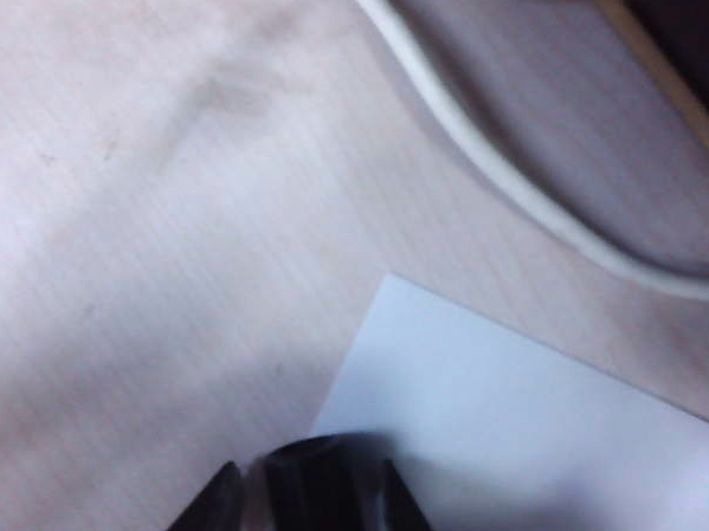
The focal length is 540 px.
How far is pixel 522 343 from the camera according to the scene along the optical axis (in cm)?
10.5

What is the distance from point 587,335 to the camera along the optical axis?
10.5cm

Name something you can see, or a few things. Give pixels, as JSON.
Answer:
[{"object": "white cable", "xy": [500, 168]}]

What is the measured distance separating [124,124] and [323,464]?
0.08 metres

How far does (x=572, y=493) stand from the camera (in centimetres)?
10.4

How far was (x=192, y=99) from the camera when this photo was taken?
0.11 metres

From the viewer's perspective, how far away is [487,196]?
0.11m

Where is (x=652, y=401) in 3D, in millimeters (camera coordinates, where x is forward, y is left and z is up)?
(105, -58, -26)

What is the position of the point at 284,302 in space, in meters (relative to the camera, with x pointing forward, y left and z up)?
(0.106, 0.014, -0.007)

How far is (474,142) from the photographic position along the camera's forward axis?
0.330ft

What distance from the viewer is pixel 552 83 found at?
0.350ft

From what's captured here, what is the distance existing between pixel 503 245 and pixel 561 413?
0.03 meters

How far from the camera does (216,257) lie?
0.11 metres

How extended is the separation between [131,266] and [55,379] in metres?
0.03
